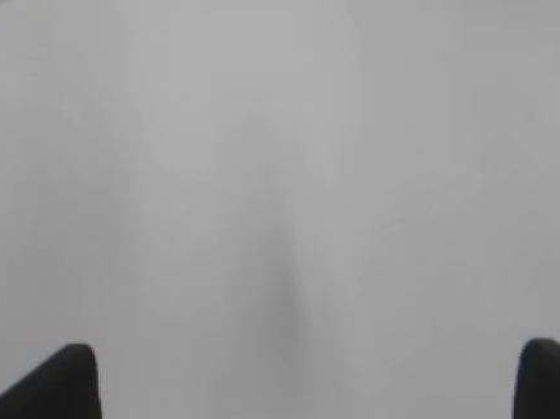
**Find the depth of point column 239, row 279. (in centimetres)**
29.3

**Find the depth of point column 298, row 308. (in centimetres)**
27.7

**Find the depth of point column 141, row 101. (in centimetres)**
35.0

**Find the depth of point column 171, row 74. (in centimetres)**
34.6

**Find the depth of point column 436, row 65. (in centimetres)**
27.9

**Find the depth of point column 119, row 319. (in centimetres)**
31.7

